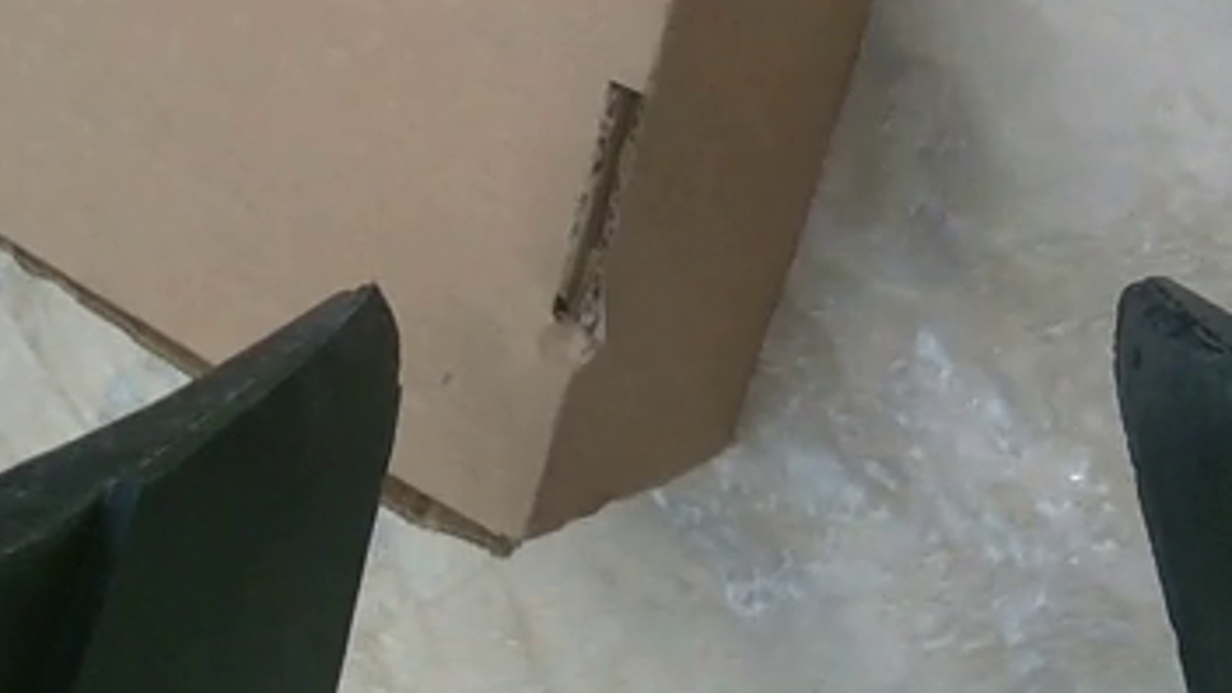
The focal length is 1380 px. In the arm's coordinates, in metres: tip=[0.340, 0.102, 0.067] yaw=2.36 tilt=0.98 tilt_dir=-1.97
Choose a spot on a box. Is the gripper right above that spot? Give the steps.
Box: at (257, 8)
Going straight down, the gripper lands at: (948, 268)
Gap right in the image ≈ -0.082 m
Gap up in the image ≈ 0.037 m
Image right, in the arm's axes = (cos(yaw), sin(yaw)) = (cos(2.36), sin(2.36)) = (-0.710, 0.704)
Image up, in the arm's axes = (-sin(yaw), cos(yaw)) = (-0.704, -0.710)
Move = gap right × image right + gap up × image up = -0.082 × (-0.710, 0.704) + 0.037 × (-0.704, -0.710) = (0.032, -0.084) m
New position = tip + move = (0.340, 0.102) + (0.032, -0.084) = (0.372, 0.018) m
Length of the move = √(0.032² + (-0.084)²) = 0.090 m
Lined up (within 0.02 m)? 0.090 ≥ 0.02, so no
